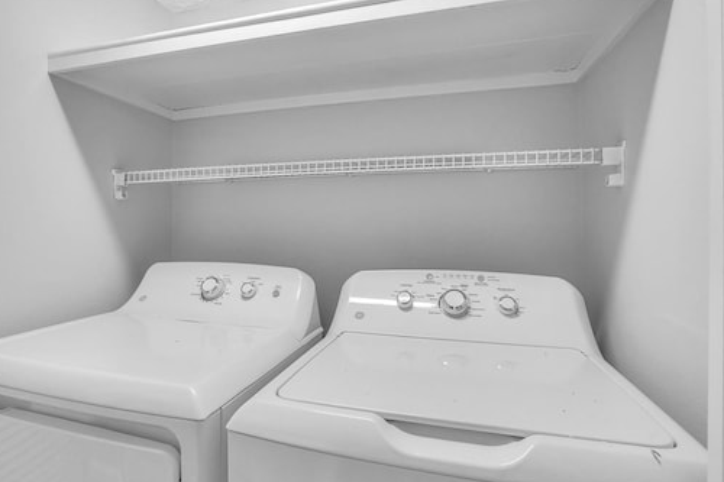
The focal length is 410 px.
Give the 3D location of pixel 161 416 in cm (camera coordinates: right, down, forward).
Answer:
(-38, 33, 74)

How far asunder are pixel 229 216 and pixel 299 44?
88cm

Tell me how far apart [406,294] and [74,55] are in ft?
4.30

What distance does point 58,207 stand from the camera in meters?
1.29

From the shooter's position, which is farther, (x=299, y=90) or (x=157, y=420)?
(x=299, y=90)

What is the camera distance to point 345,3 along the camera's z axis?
40.8 inches

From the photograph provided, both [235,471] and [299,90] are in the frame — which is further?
[299,90]

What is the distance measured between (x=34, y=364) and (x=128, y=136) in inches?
42.4

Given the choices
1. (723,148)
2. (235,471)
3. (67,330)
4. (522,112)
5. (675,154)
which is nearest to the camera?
(723,148)

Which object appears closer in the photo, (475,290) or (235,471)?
(235,471)

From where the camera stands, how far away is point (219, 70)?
1374 millimetres

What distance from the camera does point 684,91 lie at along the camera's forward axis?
2.76ft

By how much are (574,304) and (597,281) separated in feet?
0.83

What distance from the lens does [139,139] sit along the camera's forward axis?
1.67m

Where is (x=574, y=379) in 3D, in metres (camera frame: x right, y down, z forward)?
(0.46, 0.30, 0.93)

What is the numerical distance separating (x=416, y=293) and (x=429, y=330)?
131 millimetres

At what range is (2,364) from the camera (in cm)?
85

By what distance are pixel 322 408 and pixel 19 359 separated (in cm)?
72

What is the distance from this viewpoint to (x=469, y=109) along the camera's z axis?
1593 millimetres

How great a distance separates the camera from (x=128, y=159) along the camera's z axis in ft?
5.24

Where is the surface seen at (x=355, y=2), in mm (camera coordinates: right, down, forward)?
(-21, -606, 1030)

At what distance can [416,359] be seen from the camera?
1.02 m

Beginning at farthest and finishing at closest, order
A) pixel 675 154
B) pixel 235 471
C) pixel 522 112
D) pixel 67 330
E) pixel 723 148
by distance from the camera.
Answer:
1. pixel 522 112
2. pixel 67 330
3. pixel 675 154
4. pixel 235 471
5. pixel 723 148
